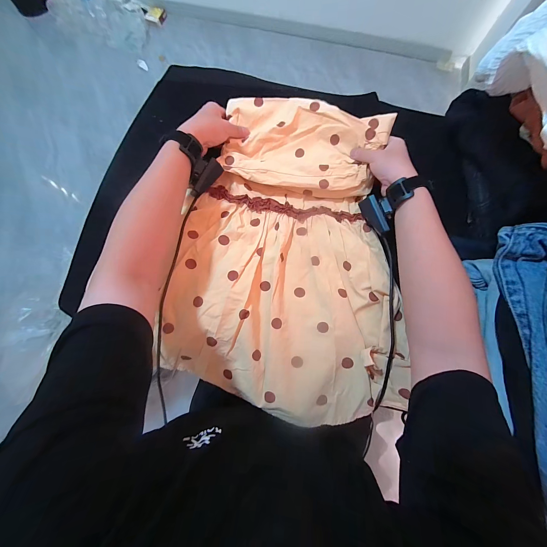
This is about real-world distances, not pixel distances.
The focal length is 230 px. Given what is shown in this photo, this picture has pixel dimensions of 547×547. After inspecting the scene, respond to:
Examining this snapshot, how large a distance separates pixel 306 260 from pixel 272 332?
14.0cm

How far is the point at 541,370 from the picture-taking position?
0.880 ft

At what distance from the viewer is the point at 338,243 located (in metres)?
0.413

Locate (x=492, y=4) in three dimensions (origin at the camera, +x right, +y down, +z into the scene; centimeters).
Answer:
(117.5, -144.4, 124.4)

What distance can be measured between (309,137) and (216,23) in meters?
1.933

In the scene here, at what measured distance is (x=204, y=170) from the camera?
0.395m

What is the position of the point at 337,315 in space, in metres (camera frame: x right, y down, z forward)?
(0.105, 0.069, 0.379)

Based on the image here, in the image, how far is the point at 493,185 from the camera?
37.6 cm

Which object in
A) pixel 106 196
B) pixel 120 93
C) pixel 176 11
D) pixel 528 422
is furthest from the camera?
pixel 176 11

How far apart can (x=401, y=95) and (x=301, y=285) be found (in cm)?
200.2

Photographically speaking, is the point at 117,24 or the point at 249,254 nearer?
the point at 249,254

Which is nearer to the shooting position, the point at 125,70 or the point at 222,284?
the point at 222,284

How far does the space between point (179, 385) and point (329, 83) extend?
6.717 feet

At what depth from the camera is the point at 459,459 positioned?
0.224 meters

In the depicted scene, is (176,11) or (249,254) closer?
(249,254)

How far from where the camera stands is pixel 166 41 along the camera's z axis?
5.344 ft

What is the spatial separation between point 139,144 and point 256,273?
0.394 m

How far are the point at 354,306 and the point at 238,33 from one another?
2097mm

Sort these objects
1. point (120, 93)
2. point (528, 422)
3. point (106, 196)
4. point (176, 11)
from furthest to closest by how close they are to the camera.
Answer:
point (176, 11)
point (120, 93)
point (106, 196)
point (528, 422)

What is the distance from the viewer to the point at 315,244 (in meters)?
0.421

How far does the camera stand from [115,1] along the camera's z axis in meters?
1.558

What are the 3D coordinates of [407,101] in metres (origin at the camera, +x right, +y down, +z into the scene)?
(0.974, -1.249, 1.686)

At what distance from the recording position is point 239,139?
44.4 centimetres
